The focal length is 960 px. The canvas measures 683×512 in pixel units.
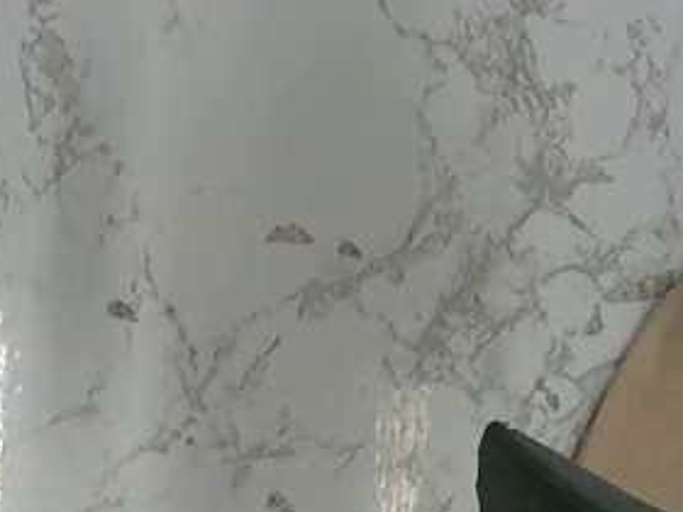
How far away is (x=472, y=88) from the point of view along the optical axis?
0.342 m

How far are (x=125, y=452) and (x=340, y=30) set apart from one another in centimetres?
16.0

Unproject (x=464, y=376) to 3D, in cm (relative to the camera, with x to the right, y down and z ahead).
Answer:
(4.2, 4.2, 34.0)

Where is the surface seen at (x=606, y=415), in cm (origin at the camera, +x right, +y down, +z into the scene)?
(9.3, 5.7, 34.9)

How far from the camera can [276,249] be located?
12.82 inches

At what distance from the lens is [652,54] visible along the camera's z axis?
357mm

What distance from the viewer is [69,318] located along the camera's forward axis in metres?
0.309

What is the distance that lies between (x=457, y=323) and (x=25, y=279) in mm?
148

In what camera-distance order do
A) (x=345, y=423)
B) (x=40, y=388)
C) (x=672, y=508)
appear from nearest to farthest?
1. (x=40, y=388)
2. (x=345, y=423)
3. (x=672, y=508)

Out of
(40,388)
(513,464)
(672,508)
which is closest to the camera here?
(513,464)

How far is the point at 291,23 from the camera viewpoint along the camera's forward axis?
1.077 ft

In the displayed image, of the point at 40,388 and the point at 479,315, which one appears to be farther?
the point at 479,315

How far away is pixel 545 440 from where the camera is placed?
34.6 cm

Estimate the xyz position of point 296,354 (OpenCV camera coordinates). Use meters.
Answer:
(-0.016, 0.034, 0.326)

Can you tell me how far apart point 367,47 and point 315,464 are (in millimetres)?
143

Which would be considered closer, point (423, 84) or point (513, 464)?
point (513, 464)

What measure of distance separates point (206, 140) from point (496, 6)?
110 millimetres

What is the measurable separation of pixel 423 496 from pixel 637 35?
0.583ft

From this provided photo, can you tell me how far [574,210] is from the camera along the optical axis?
0.350 m

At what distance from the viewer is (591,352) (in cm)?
35.0

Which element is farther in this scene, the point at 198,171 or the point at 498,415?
the point at 498,415

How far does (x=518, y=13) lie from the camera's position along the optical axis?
346 millimetres

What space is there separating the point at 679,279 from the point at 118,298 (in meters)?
0.198
